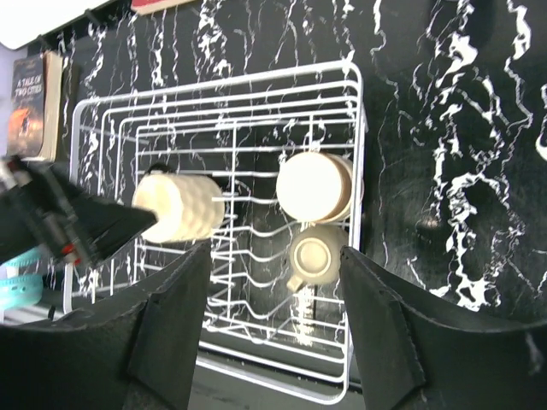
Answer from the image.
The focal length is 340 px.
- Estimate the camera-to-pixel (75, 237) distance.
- 0.281 m
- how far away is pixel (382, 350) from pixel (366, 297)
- 0.019 m
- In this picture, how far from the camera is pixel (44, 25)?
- 0.649 m
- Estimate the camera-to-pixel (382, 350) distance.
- 0.088 m
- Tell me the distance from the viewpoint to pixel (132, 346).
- 0.072 m
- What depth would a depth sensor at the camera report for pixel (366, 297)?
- 0.104 m
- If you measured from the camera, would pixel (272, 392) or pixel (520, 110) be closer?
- pixel (520, 110)
